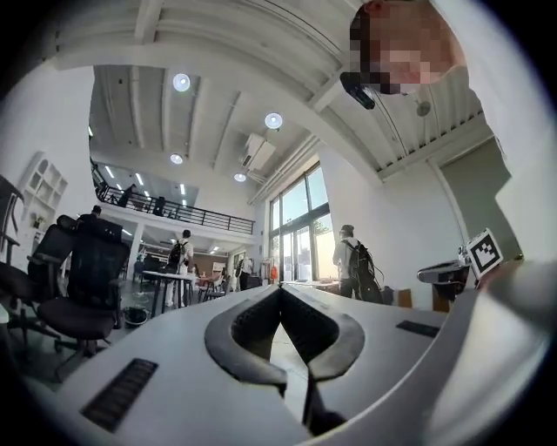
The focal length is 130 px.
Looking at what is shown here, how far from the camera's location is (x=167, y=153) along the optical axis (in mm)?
5492

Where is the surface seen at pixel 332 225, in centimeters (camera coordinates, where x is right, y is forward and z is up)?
(138.3, 318.8, -10.3)

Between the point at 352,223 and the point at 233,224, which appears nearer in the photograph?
the point at 352,223

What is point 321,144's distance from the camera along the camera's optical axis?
4.146m

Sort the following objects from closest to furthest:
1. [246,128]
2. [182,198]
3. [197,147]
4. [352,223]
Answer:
[352,223]
[246,128]
[197,147]
[182,198]

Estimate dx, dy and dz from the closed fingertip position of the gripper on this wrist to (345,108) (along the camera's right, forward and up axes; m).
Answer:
(0.879, 1.207, 1.552)

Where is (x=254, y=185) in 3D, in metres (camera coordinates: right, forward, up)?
(-1.535, 8.297, 2.282)

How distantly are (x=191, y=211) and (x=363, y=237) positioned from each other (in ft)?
23.419

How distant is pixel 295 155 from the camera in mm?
4826

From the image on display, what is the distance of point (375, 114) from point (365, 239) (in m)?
2.237

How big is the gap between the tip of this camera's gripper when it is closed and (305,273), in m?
4.297

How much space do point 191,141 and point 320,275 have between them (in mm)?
7610

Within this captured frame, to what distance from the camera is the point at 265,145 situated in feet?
15.499

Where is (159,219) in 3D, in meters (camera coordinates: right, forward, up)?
(-5.354, 4.767, 0.092)

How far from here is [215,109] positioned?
4060 mm

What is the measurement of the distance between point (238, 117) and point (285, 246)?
220.97 inches

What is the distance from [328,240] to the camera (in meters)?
3.615

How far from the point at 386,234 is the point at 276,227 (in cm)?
470.1

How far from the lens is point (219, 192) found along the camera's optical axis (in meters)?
6.962

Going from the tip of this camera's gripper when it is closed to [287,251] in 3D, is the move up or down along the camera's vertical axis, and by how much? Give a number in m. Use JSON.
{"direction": "down", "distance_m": 1.119}

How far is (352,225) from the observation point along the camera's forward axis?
272.7cm

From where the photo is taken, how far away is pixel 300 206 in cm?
503.4

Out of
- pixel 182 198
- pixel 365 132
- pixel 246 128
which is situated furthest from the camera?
pixel 182 198

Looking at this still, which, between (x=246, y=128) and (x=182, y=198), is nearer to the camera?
(x=246, y=128)

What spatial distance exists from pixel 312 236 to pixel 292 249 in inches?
38.74

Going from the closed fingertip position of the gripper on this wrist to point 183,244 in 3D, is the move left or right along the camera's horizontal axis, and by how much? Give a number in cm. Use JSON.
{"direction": "left", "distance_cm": 213.9}

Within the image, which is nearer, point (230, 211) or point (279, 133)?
point (279, 133)
